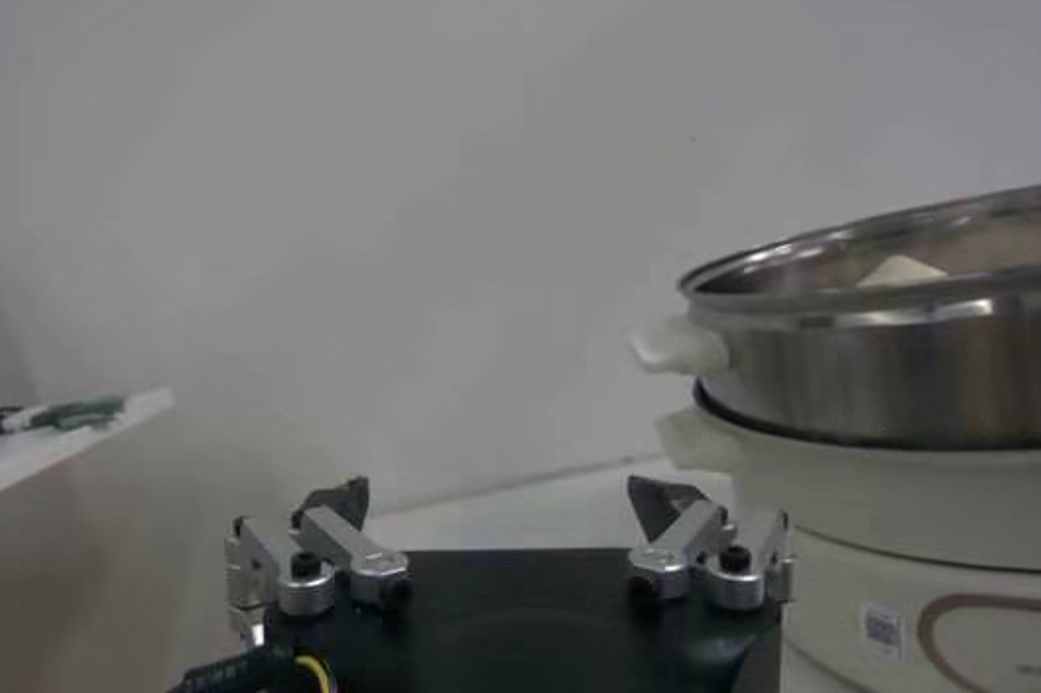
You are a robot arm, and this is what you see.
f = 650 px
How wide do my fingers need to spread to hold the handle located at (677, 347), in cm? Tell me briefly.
Approximately 5.6 centimetres.
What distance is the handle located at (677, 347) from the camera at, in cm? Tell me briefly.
Close to 36.4 centimetres.
